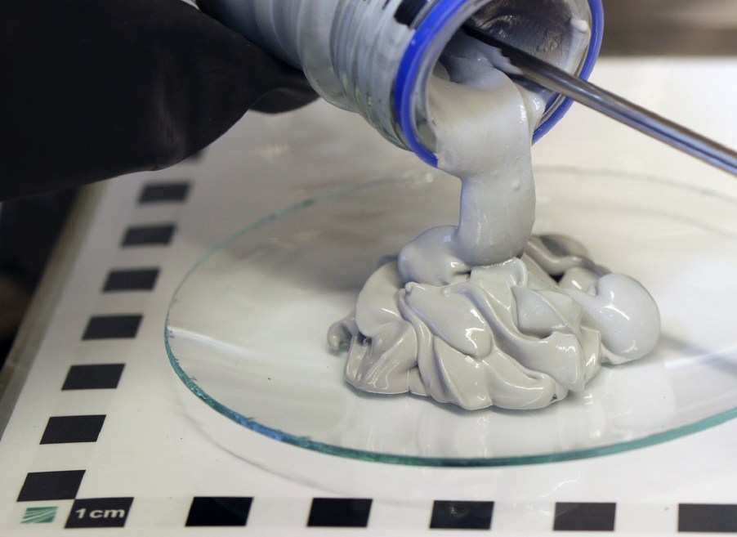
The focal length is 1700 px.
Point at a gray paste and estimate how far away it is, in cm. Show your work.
Location: (491, 273)
Edge pixels: (478, 44), (498, 404)
Size in pixels = √((498 − 478)² + (404 − 44)²) = 361 px
Actual size ≈ 6.0 cm
Distance from the camera = focal length × actual size ÷ size in pixels = 1700 × 6.0 ÷ 361 = 28.3 cm
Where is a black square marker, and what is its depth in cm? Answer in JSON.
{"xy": [219, 511], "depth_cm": 27.5}
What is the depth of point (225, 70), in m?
0.304
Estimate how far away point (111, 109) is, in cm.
29.0
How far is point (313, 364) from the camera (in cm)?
29.7
